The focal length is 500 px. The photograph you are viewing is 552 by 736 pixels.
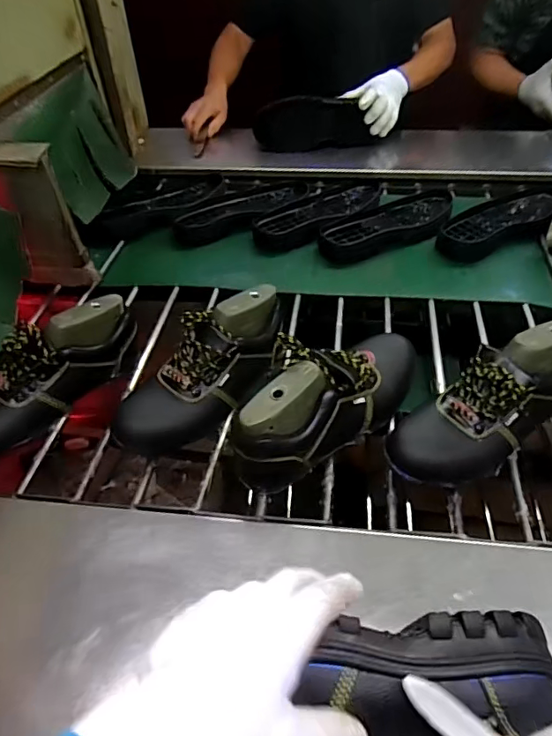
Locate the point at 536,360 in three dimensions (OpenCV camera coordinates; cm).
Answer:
(29.1, -0.8, 55.4)

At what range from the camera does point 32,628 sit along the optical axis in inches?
25.70

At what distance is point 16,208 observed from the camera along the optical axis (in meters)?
0.735

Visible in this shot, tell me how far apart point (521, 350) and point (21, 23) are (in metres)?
0.884

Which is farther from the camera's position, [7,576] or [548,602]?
[7,576]

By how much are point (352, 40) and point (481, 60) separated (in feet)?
1.177

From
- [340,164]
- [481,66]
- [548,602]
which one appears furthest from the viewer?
[481,66]

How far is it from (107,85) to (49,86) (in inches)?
7.60

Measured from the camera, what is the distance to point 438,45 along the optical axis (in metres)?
1.211

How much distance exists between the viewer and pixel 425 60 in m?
1.215

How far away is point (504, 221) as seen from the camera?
0.907 metres

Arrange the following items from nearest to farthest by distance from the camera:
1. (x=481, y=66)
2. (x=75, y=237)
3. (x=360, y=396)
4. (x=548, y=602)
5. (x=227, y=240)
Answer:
(x=548, y=602) < (x=360, y=396) < (x=75, y=237) < (x=227, y=240) < (x=481, y=66)

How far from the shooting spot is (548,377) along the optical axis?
569 millimetres

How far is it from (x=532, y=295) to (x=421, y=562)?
516 mm

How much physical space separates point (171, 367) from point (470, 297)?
0.489 metres

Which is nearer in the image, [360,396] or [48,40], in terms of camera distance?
[360,396]

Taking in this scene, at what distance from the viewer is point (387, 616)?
43.1 centimetres

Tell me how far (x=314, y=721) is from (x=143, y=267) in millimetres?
762

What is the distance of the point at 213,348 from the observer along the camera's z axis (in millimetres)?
596

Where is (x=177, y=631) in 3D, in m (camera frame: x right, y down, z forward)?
(-0.062, 0.165, 0.311)

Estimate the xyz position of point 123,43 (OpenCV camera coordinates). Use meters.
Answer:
(-0.336, -0.716, 1.096)

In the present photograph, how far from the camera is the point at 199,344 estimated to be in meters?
0.599

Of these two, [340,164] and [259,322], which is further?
[340,164]
